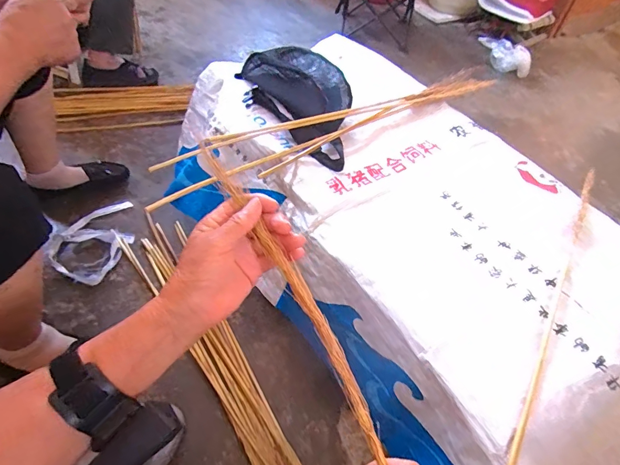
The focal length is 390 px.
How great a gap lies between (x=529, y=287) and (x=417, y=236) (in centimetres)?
17.8

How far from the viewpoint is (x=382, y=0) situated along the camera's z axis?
1.539 m

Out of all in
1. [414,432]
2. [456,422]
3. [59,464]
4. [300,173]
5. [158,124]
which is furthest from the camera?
[158,124]

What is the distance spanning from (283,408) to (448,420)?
361mm

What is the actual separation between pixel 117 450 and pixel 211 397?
1.575 feet

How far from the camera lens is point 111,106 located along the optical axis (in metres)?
1.249

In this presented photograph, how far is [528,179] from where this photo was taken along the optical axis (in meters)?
0.727

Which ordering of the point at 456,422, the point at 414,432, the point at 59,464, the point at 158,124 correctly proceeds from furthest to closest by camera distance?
the point at 158,124 > the point at 414,432 > the point at 456,422 > the point at 59,464

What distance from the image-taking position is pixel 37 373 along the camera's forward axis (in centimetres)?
29.3

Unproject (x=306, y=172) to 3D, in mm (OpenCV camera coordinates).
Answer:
(-5, -106, 696)

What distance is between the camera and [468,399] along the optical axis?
1.569 ft

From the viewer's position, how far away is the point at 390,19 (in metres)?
1.612

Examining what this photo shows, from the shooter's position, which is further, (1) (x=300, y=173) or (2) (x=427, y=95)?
(2) (x=427, y=95)

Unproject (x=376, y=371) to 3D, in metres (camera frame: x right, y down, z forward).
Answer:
(0.102, 0.214, 0.599)

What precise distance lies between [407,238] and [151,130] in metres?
0.906

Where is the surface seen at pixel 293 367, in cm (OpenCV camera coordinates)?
(-3.3, 27.8, 80.3)

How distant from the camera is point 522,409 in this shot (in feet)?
1.540

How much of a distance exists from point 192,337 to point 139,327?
0.143ft

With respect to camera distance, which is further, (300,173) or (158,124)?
(158,124)

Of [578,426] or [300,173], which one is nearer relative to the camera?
[578,426]

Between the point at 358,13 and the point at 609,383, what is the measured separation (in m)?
1.572

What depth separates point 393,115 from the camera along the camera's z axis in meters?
0.829

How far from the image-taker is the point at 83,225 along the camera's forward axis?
948mm
